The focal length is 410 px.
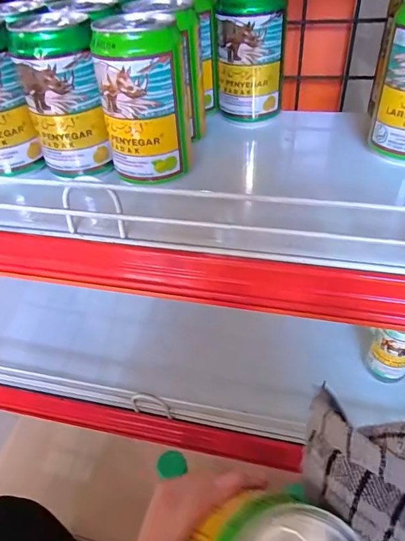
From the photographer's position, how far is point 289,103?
46.8cm

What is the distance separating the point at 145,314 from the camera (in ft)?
1.865

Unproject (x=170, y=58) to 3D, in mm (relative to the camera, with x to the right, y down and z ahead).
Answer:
(-21, -143, 272)

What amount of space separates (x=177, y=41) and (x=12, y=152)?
0.539ft

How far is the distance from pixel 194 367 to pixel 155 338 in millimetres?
80

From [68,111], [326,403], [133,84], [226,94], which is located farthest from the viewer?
[226,94]

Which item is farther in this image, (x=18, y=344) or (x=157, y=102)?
(x=18, y=344)

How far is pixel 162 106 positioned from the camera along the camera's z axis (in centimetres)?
28.8

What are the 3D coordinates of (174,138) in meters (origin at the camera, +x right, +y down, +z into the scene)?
(-0.021, -0.100, 0.307)

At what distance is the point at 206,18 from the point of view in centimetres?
36.4

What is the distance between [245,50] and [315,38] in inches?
4.25

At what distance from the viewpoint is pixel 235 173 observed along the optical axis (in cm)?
44.5

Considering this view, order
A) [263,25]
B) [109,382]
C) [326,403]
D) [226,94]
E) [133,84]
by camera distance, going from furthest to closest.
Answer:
[109,382] → [226,94] → [263,25] → [133,84] → [326,403]

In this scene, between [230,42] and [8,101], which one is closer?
[8,101]

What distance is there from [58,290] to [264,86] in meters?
0.407

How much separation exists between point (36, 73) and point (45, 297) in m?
0.376

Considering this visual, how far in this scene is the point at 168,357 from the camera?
506mm

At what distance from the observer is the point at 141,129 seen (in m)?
0.296

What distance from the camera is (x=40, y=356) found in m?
0.535

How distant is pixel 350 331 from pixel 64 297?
39.6 centimetres

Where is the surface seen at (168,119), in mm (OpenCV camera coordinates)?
(-25, -110, 297)

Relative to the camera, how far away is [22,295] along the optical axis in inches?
23.36

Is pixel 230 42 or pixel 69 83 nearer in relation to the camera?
pixel 69 83
